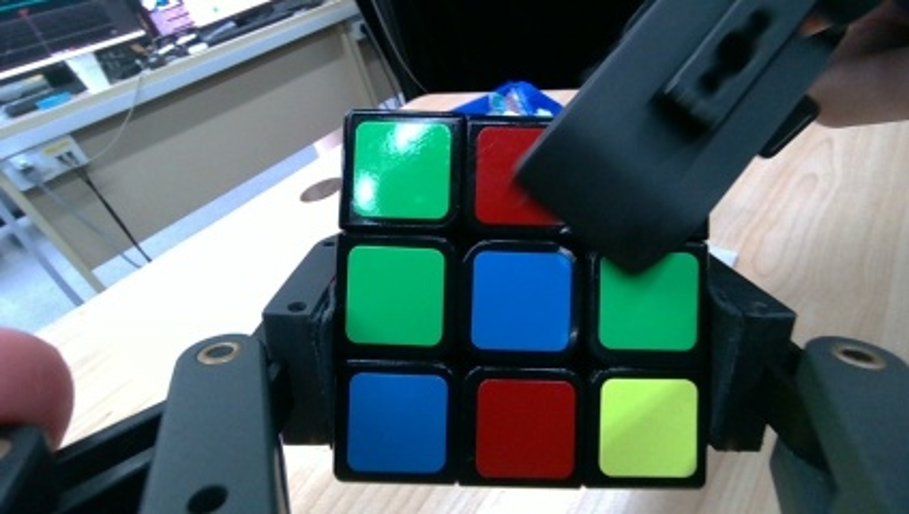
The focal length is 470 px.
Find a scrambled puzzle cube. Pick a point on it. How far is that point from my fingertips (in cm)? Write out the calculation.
Where the fingertips would meet: at (495, 265), depth: about 11.2 cm
Scrambled puzzle cube: at (522, 354), depth: about 7.2 cm
Ahead = object depth - fingertip depth = 7.2 - 11.2 = -4.0 cm
Right of the fingertips: about 0.1 cm
Down from the fingertips: about 1.3 cm
Total distance = sqrt(ahead^2 + right^2 + down^2) = sqrt((-4.0)^2 + 0.1^2 + 1.3^2) = 4.2 cm
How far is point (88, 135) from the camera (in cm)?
125.3
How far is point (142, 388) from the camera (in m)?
0.290
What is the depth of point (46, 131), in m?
1.182
